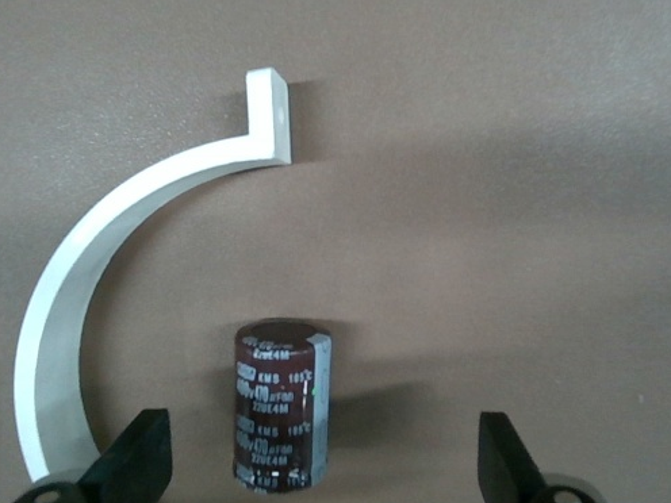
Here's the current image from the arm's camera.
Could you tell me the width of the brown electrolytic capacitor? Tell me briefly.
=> 27 mm, roughly.
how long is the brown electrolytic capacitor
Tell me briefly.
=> Probably 51 mm.
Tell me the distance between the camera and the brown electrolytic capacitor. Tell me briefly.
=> It's about 149 mm away.
